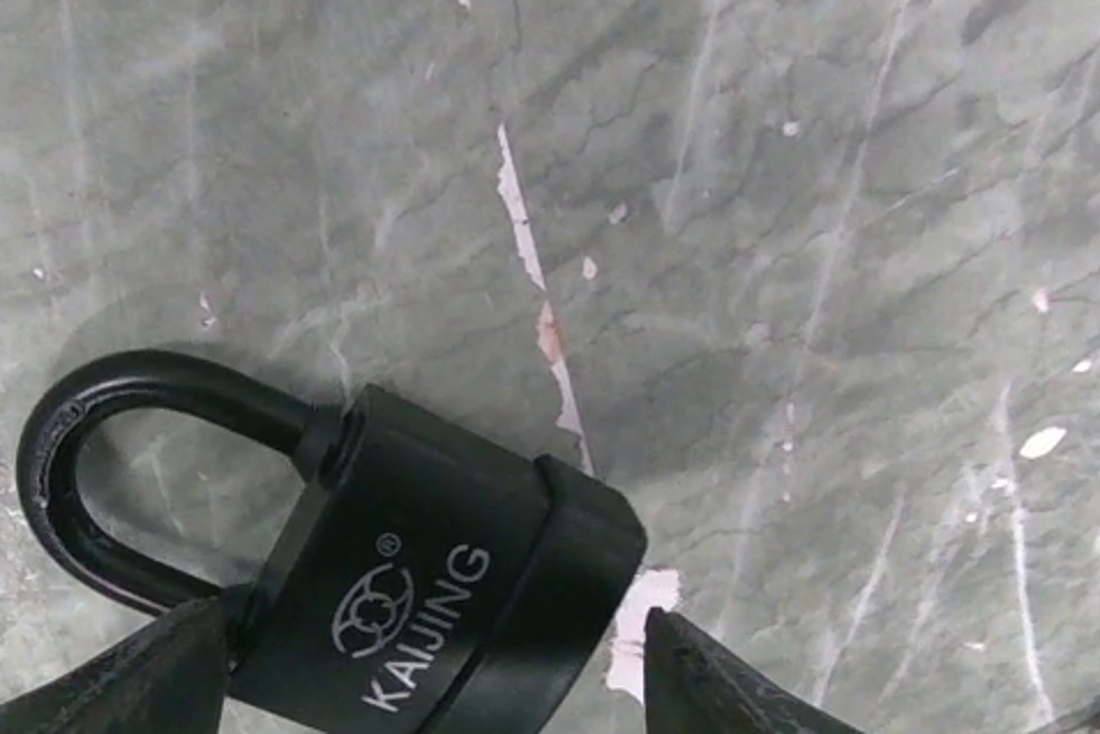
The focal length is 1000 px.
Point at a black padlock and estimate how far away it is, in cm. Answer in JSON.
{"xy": [418, 617], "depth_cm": 14.8}
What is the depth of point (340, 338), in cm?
15.4
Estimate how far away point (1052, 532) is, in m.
0.20
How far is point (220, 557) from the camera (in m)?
0.17
